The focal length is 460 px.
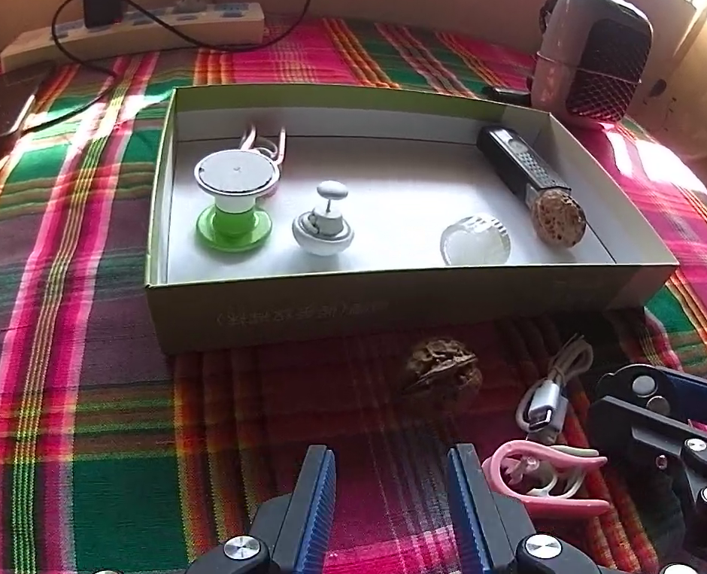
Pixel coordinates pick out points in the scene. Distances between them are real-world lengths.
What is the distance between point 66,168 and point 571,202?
27.4 cm

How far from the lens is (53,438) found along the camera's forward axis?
0.127 meters

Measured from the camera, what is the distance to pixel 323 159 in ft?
0.821

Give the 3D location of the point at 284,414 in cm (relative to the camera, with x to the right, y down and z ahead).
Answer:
(-2.3, 4.2, 14.9)

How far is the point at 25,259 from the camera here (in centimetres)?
17.5

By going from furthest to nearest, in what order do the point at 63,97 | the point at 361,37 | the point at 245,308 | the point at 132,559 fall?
the point at 361,37 → the point at 63,97 → the point at 245,308 → the point at 132,559

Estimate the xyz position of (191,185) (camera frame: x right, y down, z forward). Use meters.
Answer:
(-0.081, -0.052, 0.218)

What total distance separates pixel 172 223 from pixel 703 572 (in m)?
0.276

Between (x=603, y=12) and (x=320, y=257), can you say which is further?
(x=603, y=12)

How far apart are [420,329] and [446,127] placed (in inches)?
6.23

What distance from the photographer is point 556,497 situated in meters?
0.125

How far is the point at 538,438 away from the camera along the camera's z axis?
0.491 feet

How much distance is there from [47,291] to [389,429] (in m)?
0.150

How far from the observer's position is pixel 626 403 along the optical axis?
5.61 inches

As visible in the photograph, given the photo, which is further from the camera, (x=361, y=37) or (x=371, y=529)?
(x=361, y=37)

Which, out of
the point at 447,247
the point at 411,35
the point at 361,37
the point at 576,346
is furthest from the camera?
the point at 411,35

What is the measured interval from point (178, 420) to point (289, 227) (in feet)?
0.335

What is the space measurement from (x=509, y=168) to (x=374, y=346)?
0.152 m

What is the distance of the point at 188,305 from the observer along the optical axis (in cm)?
13.8

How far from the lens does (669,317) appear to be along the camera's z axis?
22.1 centimetres

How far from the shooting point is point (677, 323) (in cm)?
22.0

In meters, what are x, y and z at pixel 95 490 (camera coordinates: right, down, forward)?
(-0.082, 0.060, 0.119)
